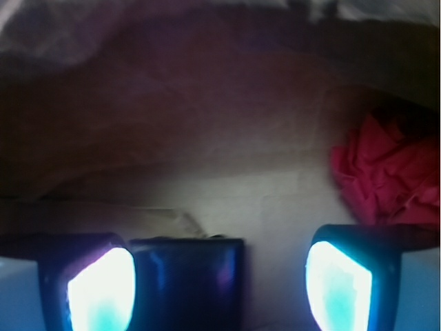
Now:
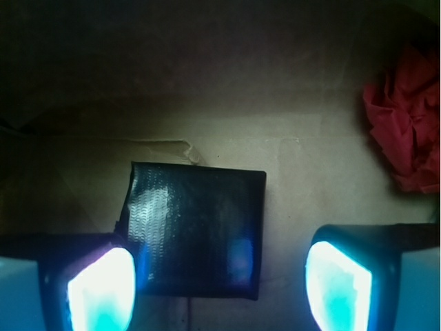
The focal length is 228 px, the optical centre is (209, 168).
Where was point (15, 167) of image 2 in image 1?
[33, 229]
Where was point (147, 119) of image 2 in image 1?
[143, 183]
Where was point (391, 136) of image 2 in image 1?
[356, 199]
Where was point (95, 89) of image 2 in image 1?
[97, 162]
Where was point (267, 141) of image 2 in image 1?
[250, 199]
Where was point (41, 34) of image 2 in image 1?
[46, 136]
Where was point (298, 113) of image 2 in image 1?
[276, 172]
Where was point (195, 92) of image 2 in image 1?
[183, 158]
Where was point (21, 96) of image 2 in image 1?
[34, 177]
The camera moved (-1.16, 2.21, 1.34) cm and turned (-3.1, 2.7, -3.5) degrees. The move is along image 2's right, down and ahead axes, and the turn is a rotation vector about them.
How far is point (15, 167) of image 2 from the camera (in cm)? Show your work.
In image 1: (33, 229)
Lens distortion: too large to triangulate
Depth by eye ≈ 10.7 cm
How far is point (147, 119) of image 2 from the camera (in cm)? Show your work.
In image 1: (143, 183)
Lens distortion: small
Corrected for the turn = (143, 183) rotated by (3.1, -2.7, 3.5) degrees = (131, 166)
Disparity in y = 166 - 119 = 47 px
Pixels from centre = 166 - 168 = -2 px
Depth = (focal length · move down - pixels from centre · move ahead) / disparity = (228 · 2.21 - (-2) · 1.34) / 47 = (503.88 - (-2.68)) / 47 = 506.56 / 47 = 10.8 cm
